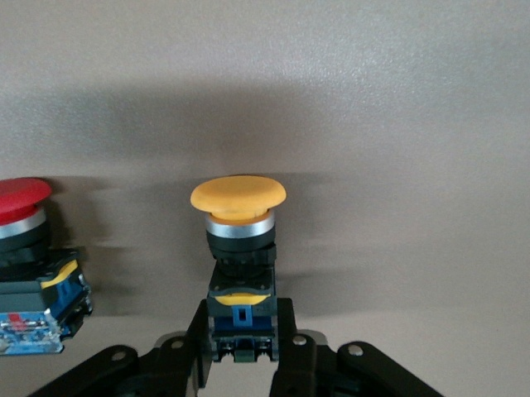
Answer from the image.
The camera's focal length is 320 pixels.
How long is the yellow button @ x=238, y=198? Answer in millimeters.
39 mm.
